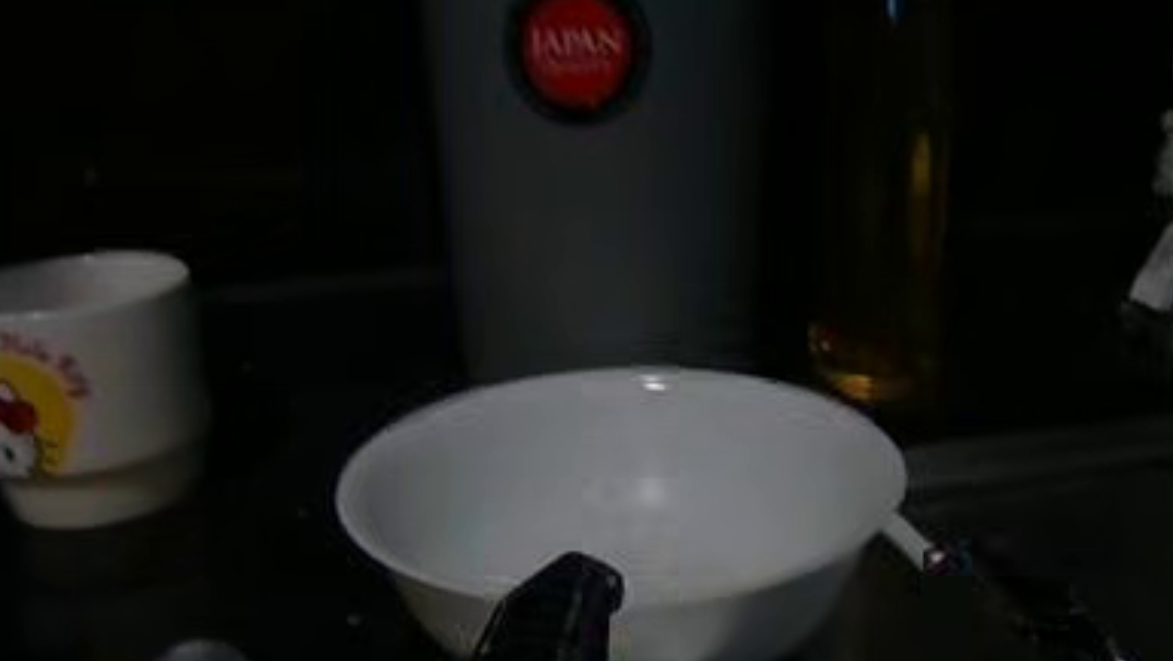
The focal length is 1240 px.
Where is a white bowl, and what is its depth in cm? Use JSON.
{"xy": [735, 491], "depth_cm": 40.0}
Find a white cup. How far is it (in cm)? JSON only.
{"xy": [74, 351], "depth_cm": 40.3}
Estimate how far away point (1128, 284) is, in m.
0.616
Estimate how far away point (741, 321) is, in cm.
46.5
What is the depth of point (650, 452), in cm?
41.4
